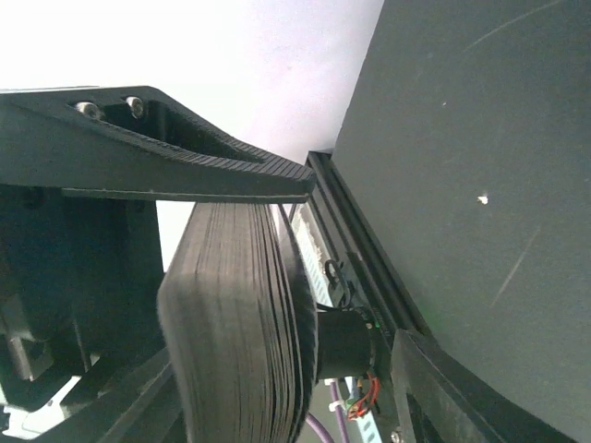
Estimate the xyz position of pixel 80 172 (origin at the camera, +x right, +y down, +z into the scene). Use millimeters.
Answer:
(-51, -12, 86)

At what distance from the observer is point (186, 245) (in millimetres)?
71

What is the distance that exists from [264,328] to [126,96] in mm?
94

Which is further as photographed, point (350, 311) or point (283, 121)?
point (283, 121)

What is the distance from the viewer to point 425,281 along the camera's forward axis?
0.300 metres

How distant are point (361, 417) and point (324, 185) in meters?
0.283

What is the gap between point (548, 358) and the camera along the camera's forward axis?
0.646 ft

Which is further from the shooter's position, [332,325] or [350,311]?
[350,311]

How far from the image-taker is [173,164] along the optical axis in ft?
0.291

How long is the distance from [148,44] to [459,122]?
36.4cm

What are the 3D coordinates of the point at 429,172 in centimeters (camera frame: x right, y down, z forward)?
(11.5, -4.2, 30.1)

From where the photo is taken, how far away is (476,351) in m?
0.244

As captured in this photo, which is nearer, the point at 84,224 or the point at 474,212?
the point at 84,224

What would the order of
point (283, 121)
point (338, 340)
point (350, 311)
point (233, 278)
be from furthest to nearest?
1. point (283, 121)
2. point (350, 311)
3. point (338, 340)
4. point (233, 278)

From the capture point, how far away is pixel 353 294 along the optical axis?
39.1 centimetres

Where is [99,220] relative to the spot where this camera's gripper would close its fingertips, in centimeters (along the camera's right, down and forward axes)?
(-6.4, -3.4, 1.9)

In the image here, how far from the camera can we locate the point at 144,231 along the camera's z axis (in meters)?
0.134

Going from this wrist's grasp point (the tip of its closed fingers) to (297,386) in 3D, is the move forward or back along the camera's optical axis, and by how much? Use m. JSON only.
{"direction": "back", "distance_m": 0.028}

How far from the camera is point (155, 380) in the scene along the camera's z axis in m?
0.065

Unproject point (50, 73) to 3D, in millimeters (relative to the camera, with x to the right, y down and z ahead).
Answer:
(-287, -178, 425)

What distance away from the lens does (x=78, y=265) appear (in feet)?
0.360

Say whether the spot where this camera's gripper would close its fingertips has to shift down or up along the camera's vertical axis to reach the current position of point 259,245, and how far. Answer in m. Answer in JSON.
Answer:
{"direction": "up", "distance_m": 0.029}

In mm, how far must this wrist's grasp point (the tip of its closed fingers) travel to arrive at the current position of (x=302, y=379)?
29

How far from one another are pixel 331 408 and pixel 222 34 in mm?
468

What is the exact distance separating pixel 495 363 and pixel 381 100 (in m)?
0.268

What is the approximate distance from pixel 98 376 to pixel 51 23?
43.4 centimetres

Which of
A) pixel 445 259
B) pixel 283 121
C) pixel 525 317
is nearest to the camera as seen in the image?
pixel 525 317
